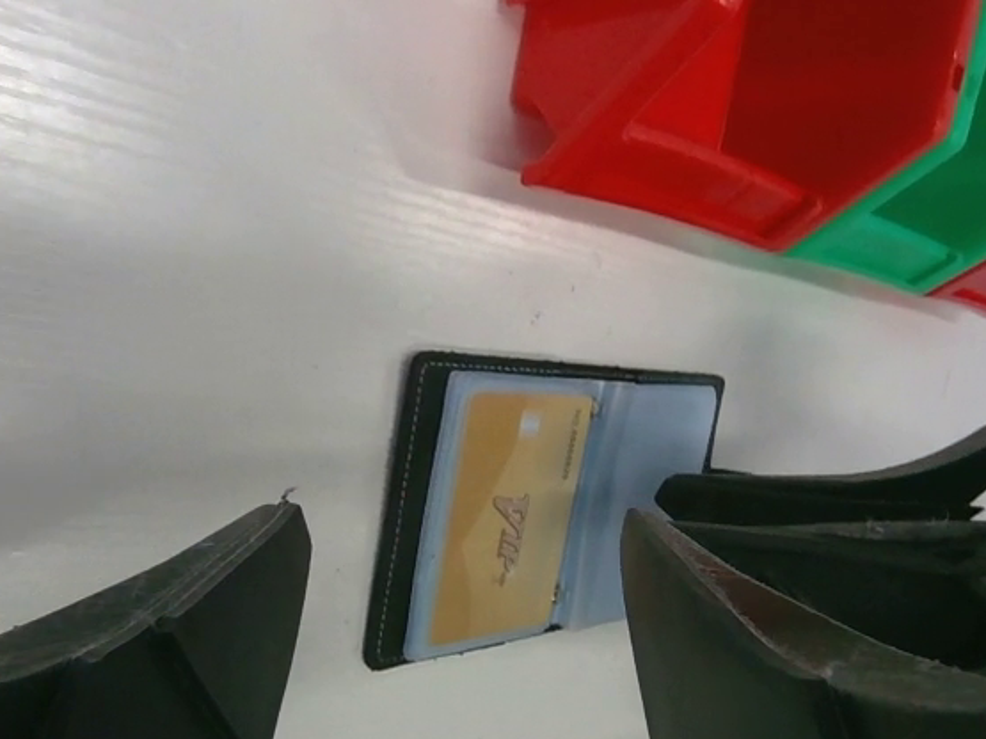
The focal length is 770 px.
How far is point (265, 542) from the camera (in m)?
0.122
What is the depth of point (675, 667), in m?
0.103
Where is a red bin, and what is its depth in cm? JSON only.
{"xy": [732, 111], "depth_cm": 28.3}
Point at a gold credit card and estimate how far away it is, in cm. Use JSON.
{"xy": [523, 427], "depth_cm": 25.3}
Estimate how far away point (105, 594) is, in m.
0.096
